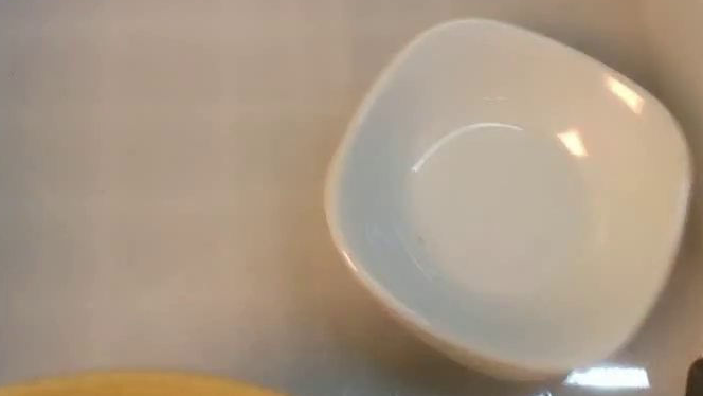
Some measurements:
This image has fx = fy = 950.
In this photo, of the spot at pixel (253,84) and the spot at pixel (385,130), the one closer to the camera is the spot at pixel (385,130).
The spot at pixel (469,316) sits 34.5 cm from the camera.
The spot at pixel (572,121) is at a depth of 36.7 cm.
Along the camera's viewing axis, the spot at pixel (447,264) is 35.5 cm out.
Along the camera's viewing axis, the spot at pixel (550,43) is 36.4 cm out.
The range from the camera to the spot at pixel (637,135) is 35.8 cm.
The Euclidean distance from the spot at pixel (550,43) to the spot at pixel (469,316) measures 10.9 cm.
